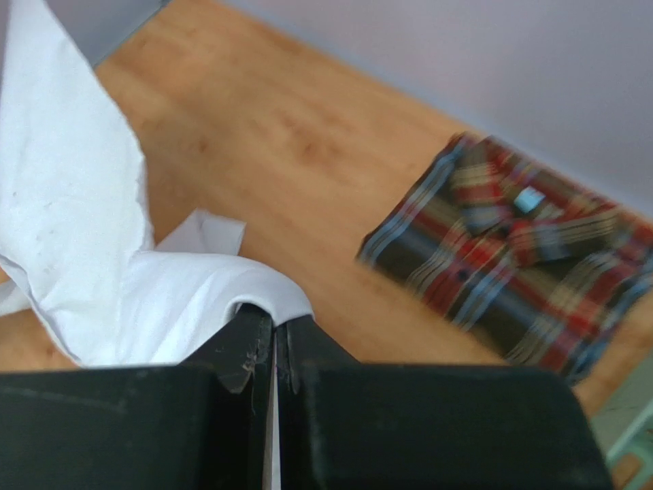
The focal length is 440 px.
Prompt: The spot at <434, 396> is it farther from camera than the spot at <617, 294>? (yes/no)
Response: no

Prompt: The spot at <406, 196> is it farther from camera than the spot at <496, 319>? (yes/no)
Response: yes

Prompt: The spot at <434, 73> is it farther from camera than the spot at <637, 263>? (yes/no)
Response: yes

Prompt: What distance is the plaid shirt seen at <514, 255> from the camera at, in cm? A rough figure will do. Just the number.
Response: 50

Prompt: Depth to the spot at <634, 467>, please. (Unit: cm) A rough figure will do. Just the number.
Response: 44

